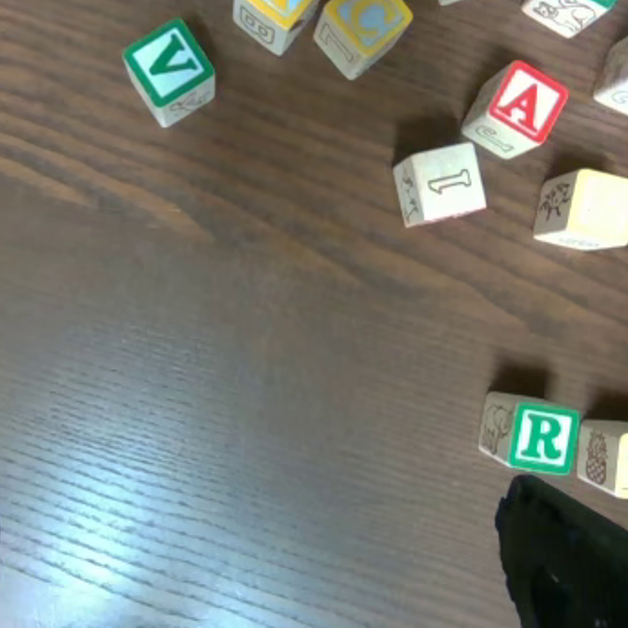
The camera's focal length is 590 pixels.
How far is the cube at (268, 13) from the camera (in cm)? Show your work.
Real span ≈ 3.7 cm
Endpoints: (233, 13), (314, 13)
Span in the image = 314 - 233 = 81 px
Distance from the camera = focal length * real span / span in the image = 590 * 3.7 / 81 = 27.0 cm
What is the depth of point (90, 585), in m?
0.284
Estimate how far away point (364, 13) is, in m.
0.258
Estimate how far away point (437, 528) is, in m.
0.293
